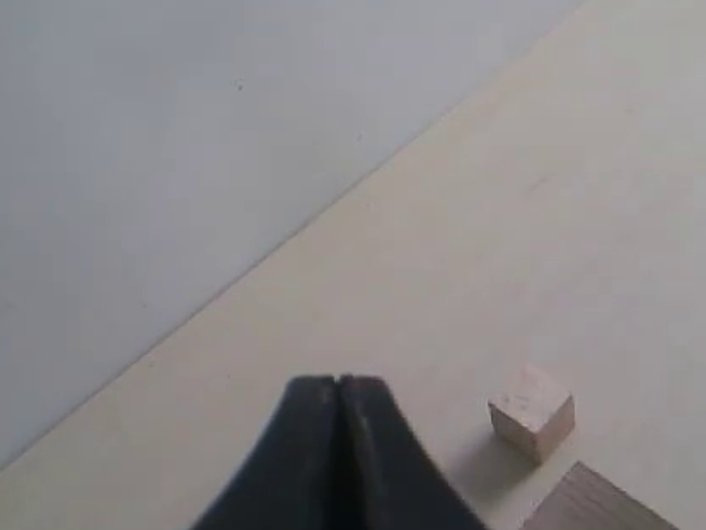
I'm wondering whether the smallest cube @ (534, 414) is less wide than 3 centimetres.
Nope
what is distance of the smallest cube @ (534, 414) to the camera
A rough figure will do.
The smallest cube @ (534, 414) sits about 54 centimetres away.
